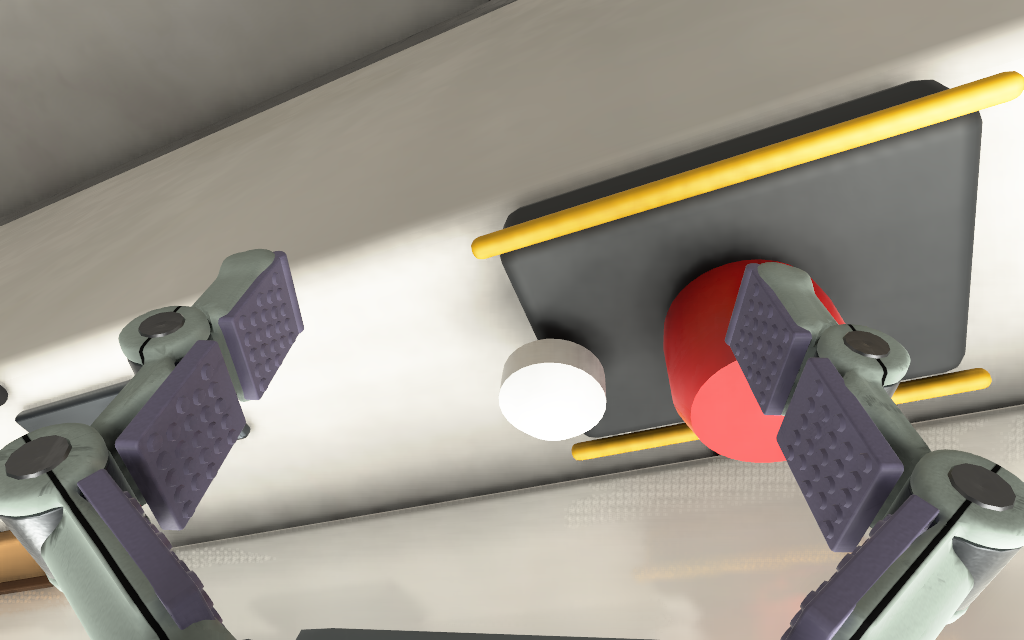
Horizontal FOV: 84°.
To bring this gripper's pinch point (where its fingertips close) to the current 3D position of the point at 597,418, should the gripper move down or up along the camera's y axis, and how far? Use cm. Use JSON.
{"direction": "down", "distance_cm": 3.9}

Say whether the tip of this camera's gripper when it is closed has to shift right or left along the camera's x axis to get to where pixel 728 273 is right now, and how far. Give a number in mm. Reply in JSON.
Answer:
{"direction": "right", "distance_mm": 63}

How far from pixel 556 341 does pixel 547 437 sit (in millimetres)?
32

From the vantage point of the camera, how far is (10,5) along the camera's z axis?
0.874m

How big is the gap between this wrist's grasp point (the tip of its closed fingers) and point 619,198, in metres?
0.051

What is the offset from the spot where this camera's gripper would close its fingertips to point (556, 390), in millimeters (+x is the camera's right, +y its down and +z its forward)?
(13, 28, 41)

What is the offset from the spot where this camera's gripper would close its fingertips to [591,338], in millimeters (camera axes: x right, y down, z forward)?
(27, 13, 62)

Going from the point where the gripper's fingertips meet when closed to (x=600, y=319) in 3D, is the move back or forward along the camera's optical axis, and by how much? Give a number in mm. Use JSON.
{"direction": "forward", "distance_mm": 57}

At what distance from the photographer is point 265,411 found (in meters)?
0.291

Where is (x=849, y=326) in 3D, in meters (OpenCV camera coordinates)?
(0.065, 0.001, 0.110)

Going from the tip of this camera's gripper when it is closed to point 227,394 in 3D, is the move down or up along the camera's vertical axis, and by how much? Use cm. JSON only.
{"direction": "down", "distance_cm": 2.1}

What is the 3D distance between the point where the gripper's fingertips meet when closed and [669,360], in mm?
60

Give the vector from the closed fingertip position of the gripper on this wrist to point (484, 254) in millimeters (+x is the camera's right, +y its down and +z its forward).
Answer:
(-9, -15, 42)

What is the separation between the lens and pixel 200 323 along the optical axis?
4.28 inches

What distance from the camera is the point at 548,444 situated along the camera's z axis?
11.27 inches

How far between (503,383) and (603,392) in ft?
0.108

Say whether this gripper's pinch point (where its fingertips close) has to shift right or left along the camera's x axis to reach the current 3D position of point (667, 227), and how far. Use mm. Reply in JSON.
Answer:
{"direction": "right", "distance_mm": 47}

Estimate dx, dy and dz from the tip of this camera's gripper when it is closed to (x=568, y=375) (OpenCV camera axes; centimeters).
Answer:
(1.7, 2.4, 4.1)

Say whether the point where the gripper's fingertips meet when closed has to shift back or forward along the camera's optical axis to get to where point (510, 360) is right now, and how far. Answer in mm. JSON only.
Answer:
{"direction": "forward", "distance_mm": 54}

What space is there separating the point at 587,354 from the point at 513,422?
0.034 meters
